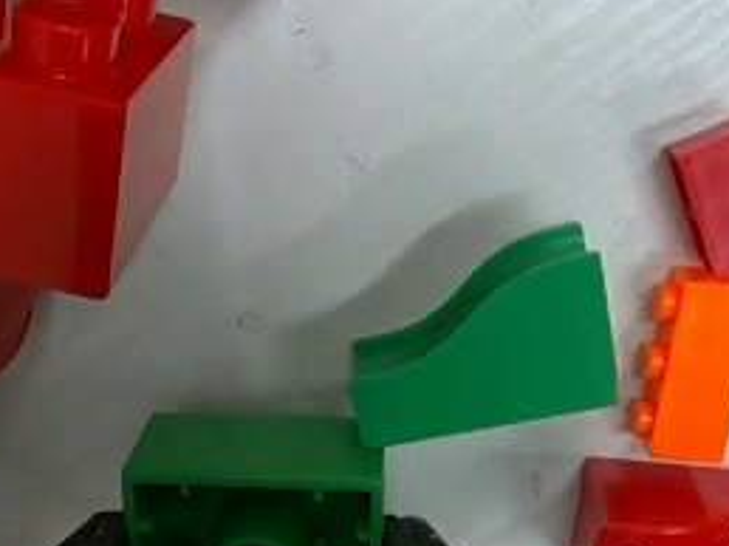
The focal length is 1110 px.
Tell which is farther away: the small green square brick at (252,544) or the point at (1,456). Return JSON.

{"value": "point at (1,456)"}

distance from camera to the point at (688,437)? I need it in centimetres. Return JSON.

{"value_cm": 14.3}

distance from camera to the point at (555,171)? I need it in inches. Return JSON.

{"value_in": 5.5}

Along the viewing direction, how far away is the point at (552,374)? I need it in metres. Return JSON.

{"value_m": 0.133}

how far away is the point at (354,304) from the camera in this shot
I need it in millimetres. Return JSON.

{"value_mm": 146}

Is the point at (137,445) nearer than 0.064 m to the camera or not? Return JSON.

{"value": false}

